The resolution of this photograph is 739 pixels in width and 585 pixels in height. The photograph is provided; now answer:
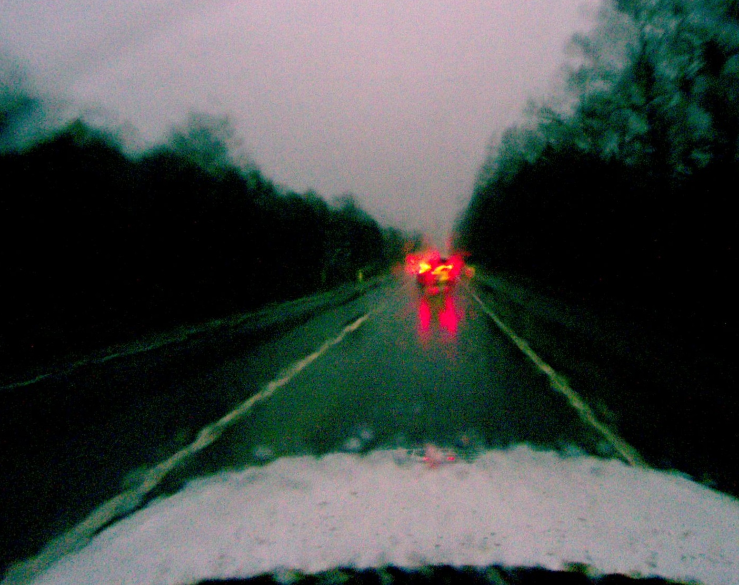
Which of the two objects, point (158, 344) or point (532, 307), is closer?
point (158, 344)

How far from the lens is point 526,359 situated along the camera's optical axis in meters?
7.58

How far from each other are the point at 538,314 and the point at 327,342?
6.19 metres

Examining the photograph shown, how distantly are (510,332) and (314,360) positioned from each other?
4265mm

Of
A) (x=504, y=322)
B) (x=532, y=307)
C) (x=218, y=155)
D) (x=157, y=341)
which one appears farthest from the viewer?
(x=218, y=155)

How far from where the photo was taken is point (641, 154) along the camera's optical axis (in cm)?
1875

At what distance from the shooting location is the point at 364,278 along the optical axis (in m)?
39.5

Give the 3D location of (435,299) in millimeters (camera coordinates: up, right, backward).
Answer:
(-297, 3008, -22764)

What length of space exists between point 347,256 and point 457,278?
784 inches

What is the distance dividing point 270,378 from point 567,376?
3.69m

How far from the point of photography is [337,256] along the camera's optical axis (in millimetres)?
41853

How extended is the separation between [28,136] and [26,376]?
57.4 feet

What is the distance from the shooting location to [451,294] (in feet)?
74.6

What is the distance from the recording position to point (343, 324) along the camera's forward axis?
1120 cm

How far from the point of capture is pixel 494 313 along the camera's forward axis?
13162mm

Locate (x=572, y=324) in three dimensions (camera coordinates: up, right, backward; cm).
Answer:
(-67, 420, -1015)

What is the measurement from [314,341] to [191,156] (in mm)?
27096

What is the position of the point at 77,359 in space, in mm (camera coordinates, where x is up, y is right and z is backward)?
(-1076, -4817, -9354)

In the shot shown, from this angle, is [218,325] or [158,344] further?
[218,325]

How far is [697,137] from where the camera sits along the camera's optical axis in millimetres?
16286

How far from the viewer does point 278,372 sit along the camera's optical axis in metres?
6.95

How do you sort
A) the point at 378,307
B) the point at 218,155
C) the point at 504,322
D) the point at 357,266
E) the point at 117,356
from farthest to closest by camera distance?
1. the point at 357,266
2. the point at 218,155
3. the point at 378,307
4. the point at 504,322
5. the point at 117,356

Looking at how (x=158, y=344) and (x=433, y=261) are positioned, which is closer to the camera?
(x=158, y=344)
